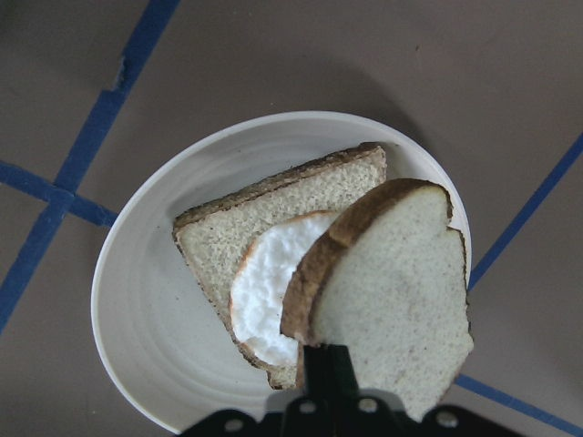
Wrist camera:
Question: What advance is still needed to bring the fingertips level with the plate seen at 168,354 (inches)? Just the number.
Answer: 2.7

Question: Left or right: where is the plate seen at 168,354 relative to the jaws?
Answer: left

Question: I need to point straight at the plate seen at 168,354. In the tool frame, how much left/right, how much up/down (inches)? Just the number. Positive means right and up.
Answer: (-3.1, -0.9)

